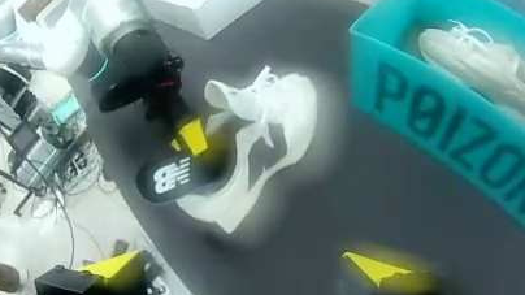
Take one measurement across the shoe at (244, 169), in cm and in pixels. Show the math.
True size ≈ 25.1 cm
Edges: (230, 231), (269, 69)
Apparent size = sqrt((269 - 230)^2 + (231 - 69)^2) = 167 px
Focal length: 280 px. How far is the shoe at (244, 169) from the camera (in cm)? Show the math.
Distance from the camera = focal length * true size / apparent size = 280 * 25.1 / 167 = 42.1 cm
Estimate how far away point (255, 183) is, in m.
0.380
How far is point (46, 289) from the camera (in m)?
0.066
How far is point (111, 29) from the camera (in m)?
0.306
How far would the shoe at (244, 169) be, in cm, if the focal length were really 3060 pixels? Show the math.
Distance from the camera = focal length * true size / apparent size = 3060 * 25.1 / 167 = 459.9 cm
